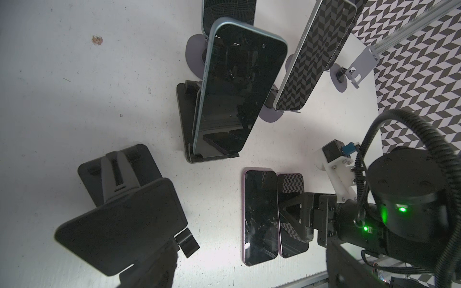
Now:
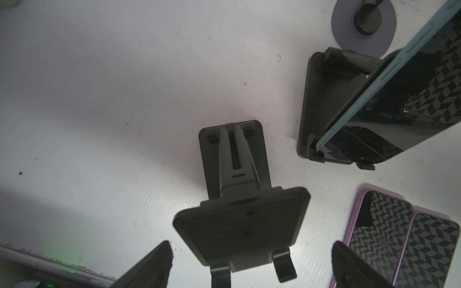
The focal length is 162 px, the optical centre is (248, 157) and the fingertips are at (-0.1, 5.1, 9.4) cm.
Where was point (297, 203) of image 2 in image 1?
[164, 188]
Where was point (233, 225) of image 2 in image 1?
[120, 222]
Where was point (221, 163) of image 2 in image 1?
[104, 186]
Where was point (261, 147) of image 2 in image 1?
[151, 165]
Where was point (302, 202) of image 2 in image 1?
[168, 186]
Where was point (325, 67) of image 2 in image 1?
[189, 93]
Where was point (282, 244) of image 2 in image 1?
[174, 225]
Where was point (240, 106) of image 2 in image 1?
[121, 136]
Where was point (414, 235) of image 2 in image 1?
[282, 191]
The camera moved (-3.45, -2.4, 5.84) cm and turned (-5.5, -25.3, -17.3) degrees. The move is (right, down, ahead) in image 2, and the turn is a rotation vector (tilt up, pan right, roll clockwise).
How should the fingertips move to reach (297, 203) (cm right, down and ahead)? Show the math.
In image 1: (164, 188)
Lens distortion: small
With the camera's turn undone = (164, 188) rotated by (5.5, 25.3, 17.3) degrees = (239, 156)
Disparity in x = 239 − 297 = -58 px
Pixels from centre = 239 − 248 = -9 px
Depth = (focal length × move right − pixels from centre × move ahead) / disparity = (162 × (-3.45) − (-9) × 5.84) / (-58) = (-558.9 − (-52.56)) / (-58) = -506.34 / (-58) = 8.7 cm
Right of the camera ≈ 2.6 cm
Down from the camera ≈ 2.3 cm
Offset = (right, down, depth) − fingertips = (2.6, 2.3, 8.7) − (-0.1, 5.1, 9.4) = (2.7, -2.8, -0.7) cm
Between the fingers? no
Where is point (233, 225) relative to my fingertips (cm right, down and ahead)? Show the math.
In image 1: (120, 222)
Lens distortion: small
With the camera's turn undone = (120, 222) rotated by (5.5, 25.3, 17.3) degrees = (204, 171)
Disparity in y = 171 − 225 = -54 px
Pixels from centre = 171 − 157 = 14 px
Depth = (focal length × move down − pixels from centre × move ahead) / disparity = (162 × (-2.4) − 14 × 5.84) / (-54) = (-388.8 − 81.76) / (-54) = -470.56 / (-54) = 8.7 cm
Right of the camera ≈ -0.8 cm
Down from the camera ≈ 3.5 cm
Offset = (right, down, depth) − fingertips = (-0.8, 3.5, 8.7) − (-0.1, 5.1, 9.4) = (-0.7, -1.6, -0.7) cm
Between the fingers? maybe
